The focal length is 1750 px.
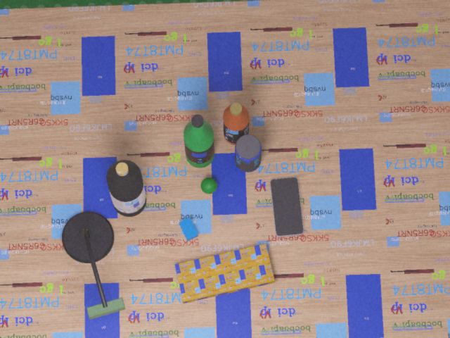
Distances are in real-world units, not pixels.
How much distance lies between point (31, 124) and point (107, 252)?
0.404 metres

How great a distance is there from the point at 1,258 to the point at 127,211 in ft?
1.149

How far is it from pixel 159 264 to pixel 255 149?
38.7 cm

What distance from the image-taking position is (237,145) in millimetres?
4453

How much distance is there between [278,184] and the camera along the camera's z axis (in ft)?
14.943

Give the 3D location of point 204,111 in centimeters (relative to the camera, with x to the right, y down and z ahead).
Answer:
(-5.3, -15.1, 461.7)

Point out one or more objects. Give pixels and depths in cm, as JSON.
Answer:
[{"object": "ball", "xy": [209, 185], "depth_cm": 452.0}]

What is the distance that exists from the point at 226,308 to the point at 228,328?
0.053 meters

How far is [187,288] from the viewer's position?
4.464 metres

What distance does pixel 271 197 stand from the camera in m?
4.546

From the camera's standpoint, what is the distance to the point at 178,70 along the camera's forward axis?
464.9cm

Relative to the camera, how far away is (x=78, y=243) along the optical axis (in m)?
4.506

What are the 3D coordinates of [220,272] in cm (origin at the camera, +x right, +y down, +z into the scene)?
(-1.2, 26.3, 447.4)

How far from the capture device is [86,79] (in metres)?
4.643

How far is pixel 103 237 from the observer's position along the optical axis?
4510mm
